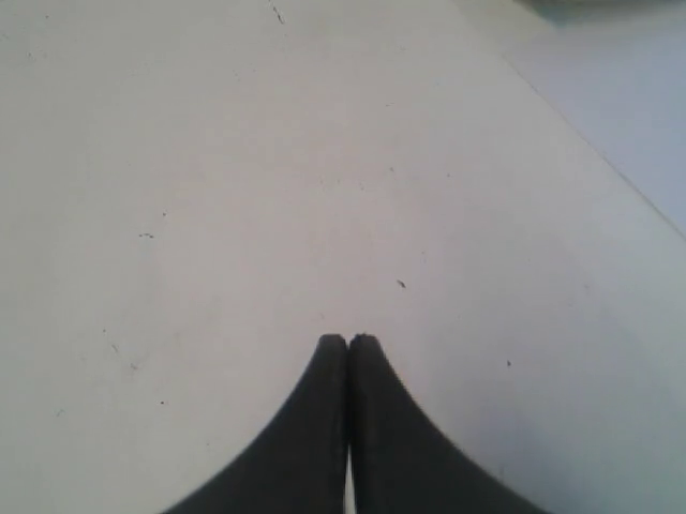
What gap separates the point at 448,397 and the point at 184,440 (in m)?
0.107

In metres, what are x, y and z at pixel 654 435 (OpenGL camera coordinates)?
(0.113, -0.073, -0.192)

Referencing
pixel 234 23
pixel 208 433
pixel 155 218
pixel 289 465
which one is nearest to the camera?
pixel 289 465

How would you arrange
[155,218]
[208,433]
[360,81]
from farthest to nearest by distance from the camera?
[360,81] → [155,218] → [208,433]

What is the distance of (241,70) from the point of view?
376 mm

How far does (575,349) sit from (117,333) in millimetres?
203

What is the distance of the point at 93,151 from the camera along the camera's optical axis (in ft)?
1.122

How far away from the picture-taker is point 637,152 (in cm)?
27.4

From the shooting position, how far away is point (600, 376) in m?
0.206

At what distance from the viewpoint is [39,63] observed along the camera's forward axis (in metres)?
0.418

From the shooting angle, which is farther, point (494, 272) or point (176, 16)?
point (176, 16)

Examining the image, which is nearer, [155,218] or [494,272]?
[494,272]

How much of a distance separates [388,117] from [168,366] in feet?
0.618

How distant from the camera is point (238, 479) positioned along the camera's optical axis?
0.065 meters

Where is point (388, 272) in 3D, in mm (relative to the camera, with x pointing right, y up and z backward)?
(23, -19, -249)

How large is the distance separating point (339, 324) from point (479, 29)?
0.240m

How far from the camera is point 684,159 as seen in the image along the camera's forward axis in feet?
0.875

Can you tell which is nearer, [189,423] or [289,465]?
[289,465]

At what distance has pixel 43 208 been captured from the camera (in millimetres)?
314

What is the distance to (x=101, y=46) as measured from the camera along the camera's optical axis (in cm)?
42.2

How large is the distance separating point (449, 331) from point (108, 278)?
17.2 cm

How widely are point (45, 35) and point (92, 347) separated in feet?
1.044

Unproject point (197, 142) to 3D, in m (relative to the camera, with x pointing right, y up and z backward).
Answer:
(-0.090, 0.057, -0.333)
